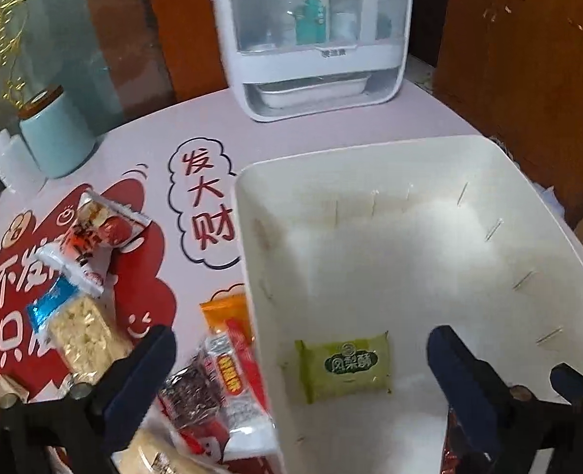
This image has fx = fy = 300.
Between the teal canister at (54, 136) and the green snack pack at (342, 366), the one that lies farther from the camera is the teal canister.
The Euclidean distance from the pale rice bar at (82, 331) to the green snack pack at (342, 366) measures 21.9cm.
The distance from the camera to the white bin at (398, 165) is 24.6cm.
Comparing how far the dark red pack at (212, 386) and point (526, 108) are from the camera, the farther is point (526, 108).
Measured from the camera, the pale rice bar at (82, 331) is 20.8cm away.
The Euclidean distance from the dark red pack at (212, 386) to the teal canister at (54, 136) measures 42.3cm.
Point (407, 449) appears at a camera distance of 16.9cm.
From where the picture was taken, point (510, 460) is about 4.0cm away.
